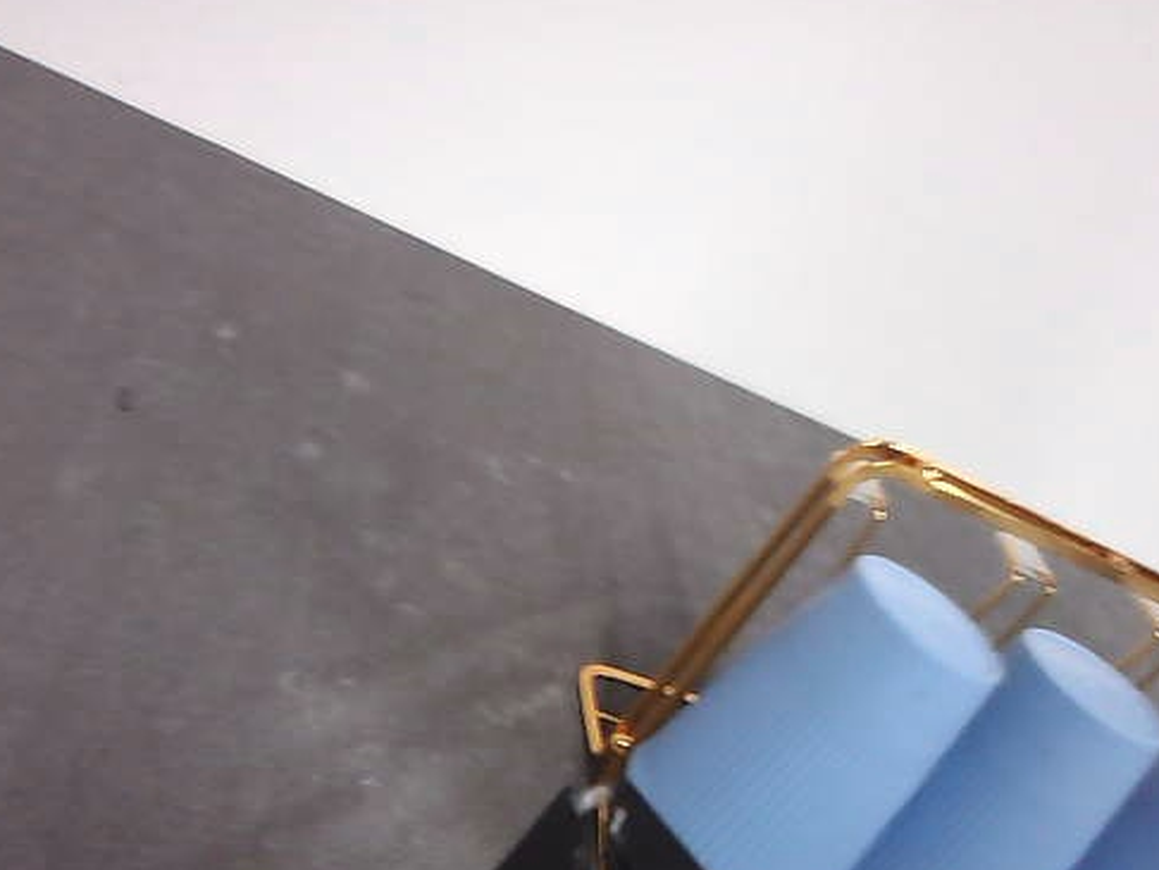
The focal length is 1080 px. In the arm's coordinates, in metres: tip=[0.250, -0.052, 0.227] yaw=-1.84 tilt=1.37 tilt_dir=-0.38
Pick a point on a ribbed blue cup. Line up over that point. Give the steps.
Ribbed blue cup: at (778, 773)
Where the gripper would land: below the image
Error right in the image ≈ 0.119 m
Error up in the image ≈ 0.158 m
Image right, in the arm's axes = (cos(yaw), sin(yaw)) = (cos(-1.84), sin(-1.84)) = (-0.266, -0.964)
Image up, in the arm's axes = (-sin(yaw), cos(yaw)) = (0.964, -0.266)
Move = error right × image right + error up × image up = 0.119 × (-0.266, -0.964) + 0.158 × (0.964, -0.266) = (0.121, -0.157) m
Goal = tip + move = (0.250, -0.052) + (0.121, -0.157) = (0.371, -0.209) m
Length of the move = √(0.121² + (-0.157)²) = 0.198 m
Already lined up (within 0.02 m)? 0.198 ≥ 0.02, so no
